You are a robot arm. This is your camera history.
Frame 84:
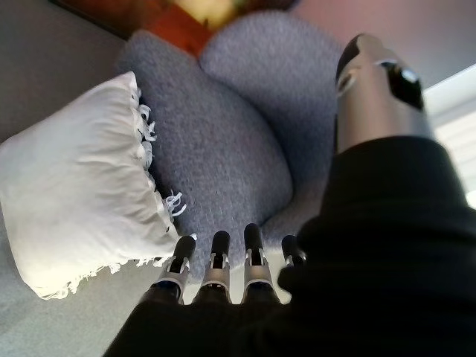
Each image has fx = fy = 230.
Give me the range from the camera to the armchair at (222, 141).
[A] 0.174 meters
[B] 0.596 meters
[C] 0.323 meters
[B] 0.596 meters
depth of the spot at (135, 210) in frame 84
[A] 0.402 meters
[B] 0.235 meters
[A] 0.402 meters
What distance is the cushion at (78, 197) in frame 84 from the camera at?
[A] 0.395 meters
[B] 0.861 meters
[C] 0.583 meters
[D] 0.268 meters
[A] 0.395 meters
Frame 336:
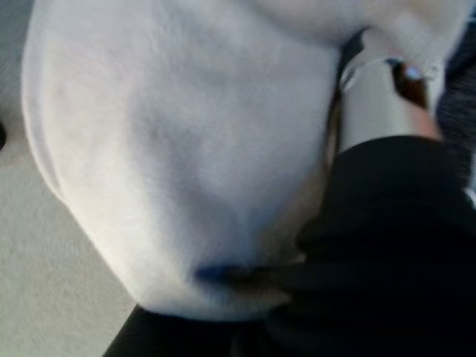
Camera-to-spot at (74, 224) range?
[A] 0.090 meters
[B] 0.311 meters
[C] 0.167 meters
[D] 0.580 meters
[B] 0.311 meters
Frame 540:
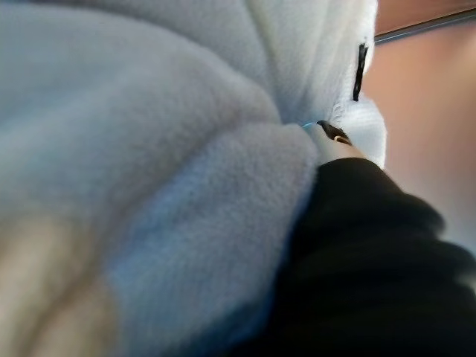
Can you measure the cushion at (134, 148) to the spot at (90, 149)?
0.008 meters
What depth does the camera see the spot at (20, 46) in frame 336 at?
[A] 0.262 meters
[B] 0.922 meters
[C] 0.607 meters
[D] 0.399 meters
[A] 0.262 meters
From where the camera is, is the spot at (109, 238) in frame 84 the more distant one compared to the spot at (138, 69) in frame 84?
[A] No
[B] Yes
[A] No
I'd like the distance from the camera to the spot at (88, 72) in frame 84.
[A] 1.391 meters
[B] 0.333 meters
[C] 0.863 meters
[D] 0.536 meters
[C] 0.863 meters
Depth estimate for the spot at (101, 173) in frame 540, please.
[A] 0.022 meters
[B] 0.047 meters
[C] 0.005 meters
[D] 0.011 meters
[B] 0.047 meters
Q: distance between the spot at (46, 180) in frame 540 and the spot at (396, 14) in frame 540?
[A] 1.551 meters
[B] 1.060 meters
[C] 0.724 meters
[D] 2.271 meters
[B] 1.060 meters
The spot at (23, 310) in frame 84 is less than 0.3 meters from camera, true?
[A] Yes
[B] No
[B] No
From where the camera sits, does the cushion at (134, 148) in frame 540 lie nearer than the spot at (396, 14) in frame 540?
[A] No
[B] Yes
[B] Yes
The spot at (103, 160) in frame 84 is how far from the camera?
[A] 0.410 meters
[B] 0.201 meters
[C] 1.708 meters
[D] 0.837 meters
[A] 0.410 meters
